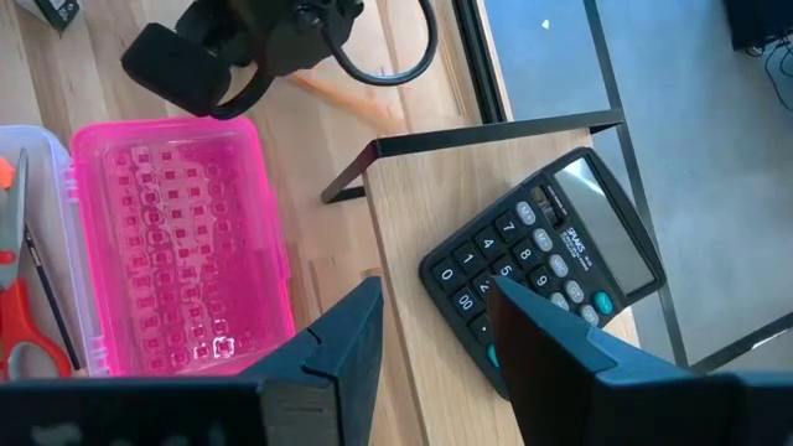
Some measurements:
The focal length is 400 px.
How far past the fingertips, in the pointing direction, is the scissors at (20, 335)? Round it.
14 cm
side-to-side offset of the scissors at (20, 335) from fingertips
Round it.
left 29 cm
